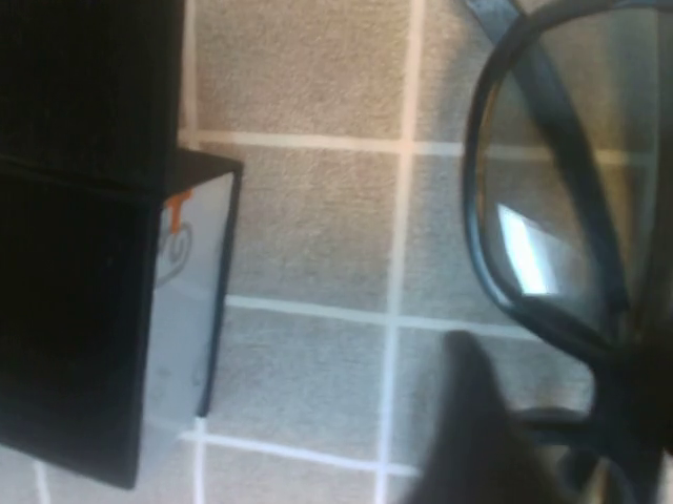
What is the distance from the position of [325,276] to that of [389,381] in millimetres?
30

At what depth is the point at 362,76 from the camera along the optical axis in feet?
0.45

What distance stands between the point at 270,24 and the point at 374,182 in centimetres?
4.0

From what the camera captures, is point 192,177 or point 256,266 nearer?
point 192,177

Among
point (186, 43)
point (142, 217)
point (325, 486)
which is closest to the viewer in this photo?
point (142, 217)

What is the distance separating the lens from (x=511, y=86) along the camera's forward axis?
12.8cm

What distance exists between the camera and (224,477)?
170 mm

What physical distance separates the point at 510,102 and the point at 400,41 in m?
0.03

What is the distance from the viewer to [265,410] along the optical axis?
0.532ft

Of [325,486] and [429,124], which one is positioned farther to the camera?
[325,486]

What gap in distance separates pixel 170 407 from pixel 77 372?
2.4 centimetres

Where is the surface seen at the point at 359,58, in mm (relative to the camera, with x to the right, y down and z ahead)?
(7, -43, 134)

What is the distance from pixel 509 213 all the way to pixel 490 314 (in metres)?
0.02

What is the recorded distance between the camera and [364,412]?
0.513 ft

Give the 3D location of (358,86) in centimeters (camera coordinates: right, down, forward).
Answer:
(0.7, -3.7, 13.7)

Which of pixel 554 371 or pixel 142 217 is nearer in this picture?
pixel 142 217

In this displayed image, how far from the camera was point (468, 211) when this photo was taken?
13.4 centimetres

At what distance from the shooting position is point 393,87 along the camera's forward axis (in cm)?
13.5

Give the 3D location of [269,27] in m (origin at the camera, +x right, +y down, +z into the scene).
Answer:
(-0.012, -0.050, 0.136)

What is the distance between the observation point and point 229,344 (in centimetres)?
15.9

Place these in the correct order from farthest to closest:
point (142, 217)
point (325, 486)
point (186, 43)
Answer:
point (325, 486)
point (186, 43)
point (142, 217)

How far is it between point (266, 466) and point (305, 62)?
0.10 metres

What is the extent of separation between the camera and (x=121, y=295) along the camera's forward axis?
123mm
